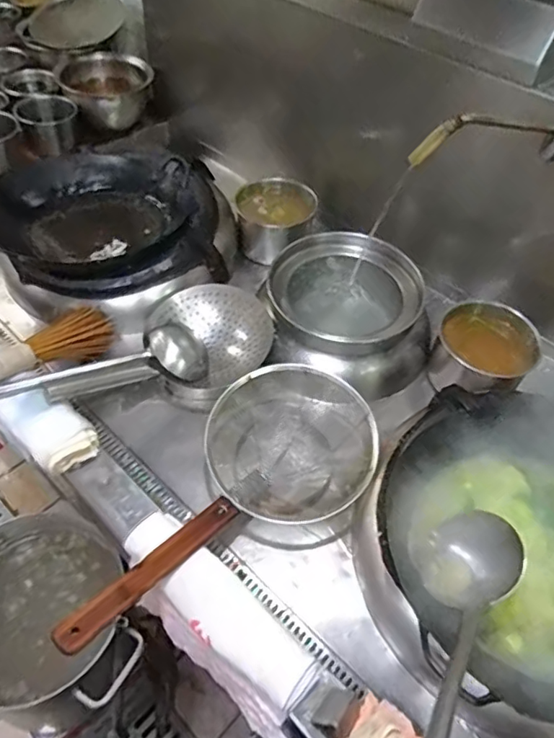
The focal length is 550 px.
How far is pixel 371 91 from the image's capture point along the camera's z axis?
157.9 cm

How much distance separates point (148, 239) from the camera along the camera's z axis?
1.241m

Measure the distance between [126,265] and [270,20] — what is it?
89.8 centimetres

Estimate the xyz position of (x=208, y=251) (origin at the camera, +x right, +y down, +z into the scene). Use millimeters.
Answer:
(-147, -254, 1188)

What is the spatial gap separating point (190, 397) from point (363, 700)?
605 mm

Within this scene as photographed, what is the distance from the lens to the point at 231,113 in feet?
5.783

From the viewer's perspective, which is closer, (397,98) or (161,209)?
(161,209)

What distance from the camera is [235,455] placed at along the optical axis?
1018 millimetres

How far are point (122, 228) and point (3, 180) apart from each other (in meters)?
0.287

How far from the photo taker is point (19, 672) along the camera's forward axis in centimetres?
91.0

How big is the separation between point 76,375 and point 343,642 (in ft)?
2.064

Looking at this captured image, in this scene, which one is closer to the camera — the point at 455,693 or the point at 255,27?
the point at 455,693

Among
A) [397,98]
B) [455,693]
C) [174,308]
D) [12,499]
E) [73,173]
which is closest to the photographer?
[455,693]

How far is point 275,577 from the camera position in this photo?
898mm

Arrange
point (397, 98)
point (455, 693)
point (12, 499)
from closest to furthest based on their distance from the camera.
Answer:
1. point (455, 693)
2. point (397, 98)
3. point (12, 499)

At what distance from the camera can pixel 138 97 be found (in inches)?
60.55

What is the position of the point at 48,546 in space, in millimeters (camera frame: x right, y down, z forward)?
(-433, 337, 1043)

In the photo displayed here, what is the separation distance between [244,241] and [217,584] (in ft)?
2.752

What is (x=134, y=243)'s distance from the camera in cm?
121.7

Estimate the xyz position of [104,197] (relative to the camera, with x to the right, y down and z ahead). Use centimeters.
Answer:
(-42.2, -41.8, 134.4)

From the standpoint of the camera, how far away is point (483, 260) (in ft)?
4.439

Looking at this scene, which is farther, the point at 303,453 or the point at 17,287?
the point at 17,287

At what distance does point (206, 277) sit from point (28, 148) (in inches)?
26.84
